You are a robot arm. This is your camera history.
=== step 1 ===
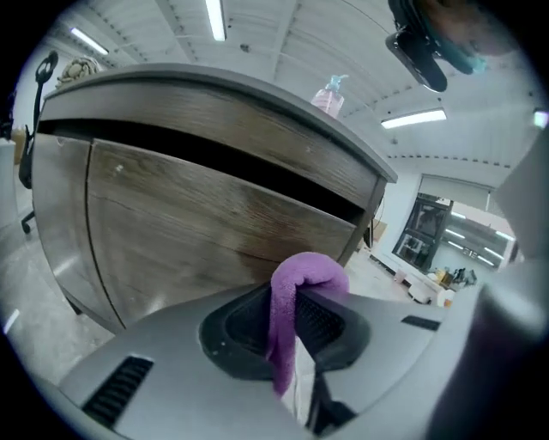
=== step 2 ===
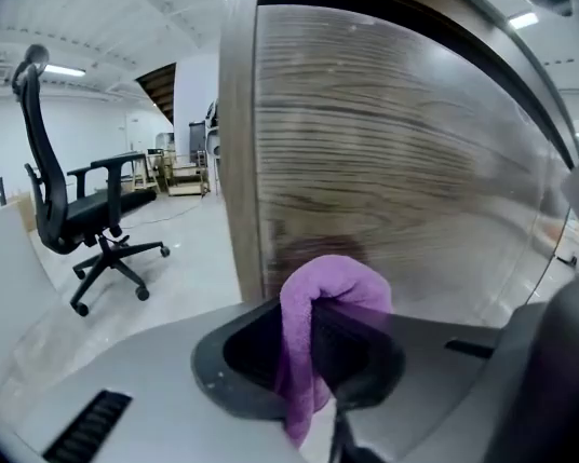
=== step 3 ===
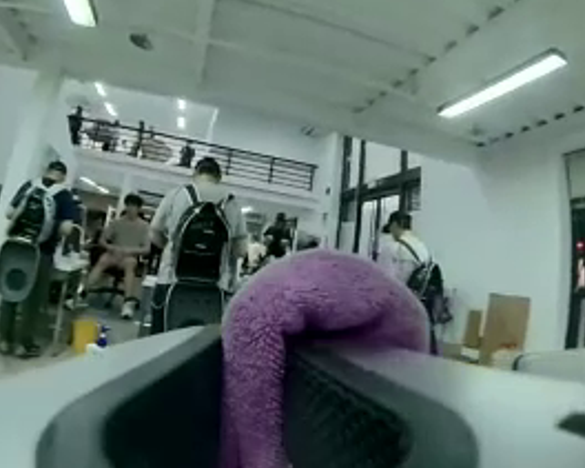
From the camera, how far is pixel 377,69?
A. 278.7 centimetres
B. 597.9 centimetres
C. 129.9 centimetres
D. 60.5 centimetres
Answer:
A
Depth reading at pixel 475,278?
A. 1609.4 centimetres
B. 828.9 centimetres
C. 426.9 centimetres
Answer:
C
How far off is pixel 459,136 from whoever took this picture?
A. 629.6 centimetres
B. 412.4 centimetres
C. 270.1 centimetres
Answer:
B
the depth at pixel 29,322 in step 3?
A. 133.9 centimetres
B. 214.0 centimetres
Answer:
B
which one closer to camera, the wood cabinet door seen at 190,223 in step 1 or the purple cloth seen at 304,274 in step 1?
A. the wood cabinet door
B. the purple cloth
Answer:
B
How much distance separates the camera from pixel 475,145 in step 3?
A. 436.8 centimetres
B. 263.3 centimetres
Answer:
A
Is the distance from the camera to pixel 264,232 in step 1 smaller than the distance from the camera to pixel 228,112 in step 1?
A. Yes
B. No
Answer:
B
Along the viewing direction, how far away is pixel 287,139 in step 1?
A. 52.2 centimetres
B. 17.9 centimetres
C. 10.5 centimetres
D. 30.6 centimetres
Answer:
C
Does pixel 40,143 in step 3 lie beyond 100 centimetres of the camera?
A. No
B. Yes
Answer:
B
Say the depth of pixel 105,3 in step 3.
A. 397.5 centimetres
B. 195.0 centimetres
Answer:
B
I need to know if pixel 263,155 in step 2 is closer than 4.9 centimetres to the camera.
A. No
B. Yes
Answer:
A
